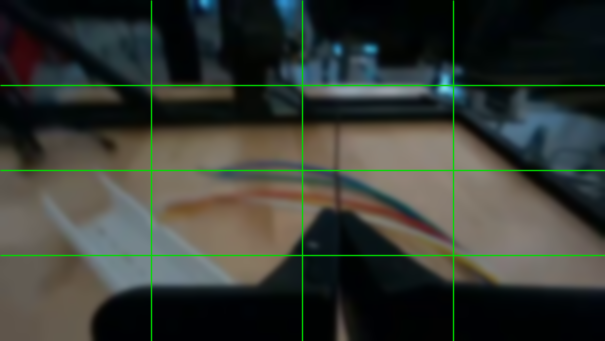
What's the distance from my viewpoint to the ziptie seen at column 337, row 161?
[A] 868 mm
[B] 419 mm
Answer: B
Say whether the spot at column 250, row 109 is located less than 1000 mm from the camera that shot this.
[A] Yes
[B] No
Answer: A
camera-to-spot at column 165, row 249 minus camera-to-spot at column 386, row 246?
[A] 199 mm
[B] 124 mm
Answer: A
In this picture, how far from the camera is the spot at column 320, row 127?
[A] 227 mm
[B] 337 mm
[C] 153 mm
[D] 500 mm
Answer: D
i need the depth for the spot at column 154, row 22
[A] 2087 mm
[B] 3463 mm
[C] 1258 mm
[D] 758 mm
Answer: D
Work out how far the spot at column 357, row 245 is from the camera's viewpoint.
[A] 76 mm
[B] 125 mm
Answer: A
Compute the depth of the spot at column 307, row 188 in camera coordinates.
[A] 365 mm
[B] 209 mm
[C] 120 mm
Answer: A
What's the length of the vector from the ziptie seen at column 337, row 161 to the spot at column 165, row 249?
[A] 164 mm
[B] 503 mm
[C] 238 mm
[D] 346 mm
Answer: C
